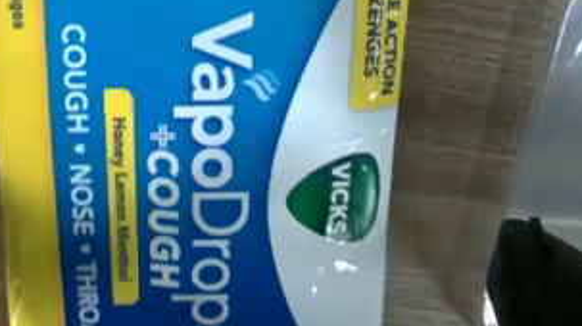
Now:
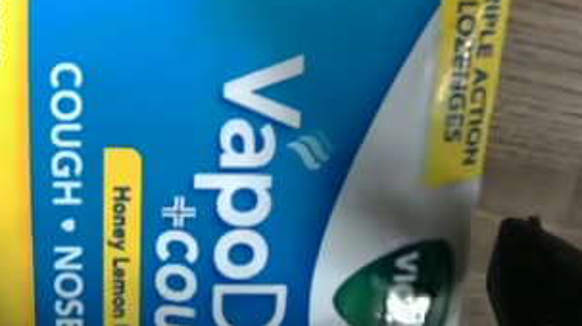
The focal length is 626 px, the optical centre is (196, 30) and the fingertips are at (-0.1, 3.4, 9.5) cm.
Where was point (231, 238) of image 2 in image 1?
[204, 155]
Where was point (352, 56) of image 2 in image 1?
[289, 12]
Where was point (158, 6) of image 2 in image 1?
out of view
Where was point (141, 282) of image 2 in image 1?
[137, 192]
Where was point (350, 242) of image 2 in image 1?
[296, 156]
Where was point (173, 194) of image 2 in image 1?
[158, 122]
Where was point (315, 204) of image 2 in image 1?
[267, 127]
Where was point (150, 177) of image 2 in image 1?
[140, 110]
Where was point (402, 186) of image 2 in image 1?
[334, 112]
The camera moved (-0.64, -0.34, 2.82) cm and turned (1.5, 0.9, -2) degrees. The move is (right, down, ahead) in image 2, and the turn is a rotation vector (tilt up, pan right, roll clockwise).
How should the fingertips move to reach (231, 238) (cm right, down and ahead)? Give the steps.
Match in image 1: (204, 155)
Lens distortion: small
Corrected for the turn = (204, 155) rotated by (-1.5, -0.9, 2) degrees = (190, 172)
Disparity in y = 172 - 238 = -66 px
Pixels from centre = 172 - 30 = 142 px
Depth = (focal length * move down - pixels from centre * move ahead) / disparity = (626 * (-0.34) - 142 * 2.82) / (-66) = (-212.84 - 400.44) / (-66) = -613.28 / (-66) = 9.3 cm
Right of the camera = (x - centre x) * depth / focal length = (231 - 196) * 9.3 / 626 = 0.5 cm
Down from the camera = (y - centre y) * depth / focal length = (238 - 30) * 9.3 / 626 = 3.1 cm
From the fingertips = (right, down, depth) - fingertips = (0.5, 3.1, 9.3) - (-0.1, 3.4, 9.5) = (0.6, -0.3, -0.2) cm
If I closed now, would that point be between the fingertips? yes
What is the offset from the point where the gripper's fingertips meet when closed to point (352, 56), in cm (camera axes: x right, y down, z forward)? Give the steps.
Match in image 1: (289, 12)
Lens distortion: small
Corrected for the turn = (289, 12) rotated by (-1.5, -0.9, 2) degrees = (279, 31)
Disparity in x = 279 - 352 = -73 px
Pixels from centre = 279 - 196 = 83 px
Depth = (focal length * move right - pixels from centre * move ahead) / disparity = (626 * (-0.64) - 83 * 2.82) / (-73) = (-400.64 - 234.06) / (-73) = -634.7 / (-73) = 8.7 cm
Right of the camera = (x - centre x) * depth / focal length = (352 - 196) * 8.7 / 626 = 2.2 cm
Down from the camera = (y - centre y) * depth / focal length = (56 - 30) * 8.7 / 626 = 0.4 cm
From the fingertips = (right, down, depth) - fingertips = (2.2, 0.4, 8.7) - (-0.1, 3.4, 9.5) = (2.3, -3.0, -0.8) cm
If I closed now, would that point be between the fingertips? no
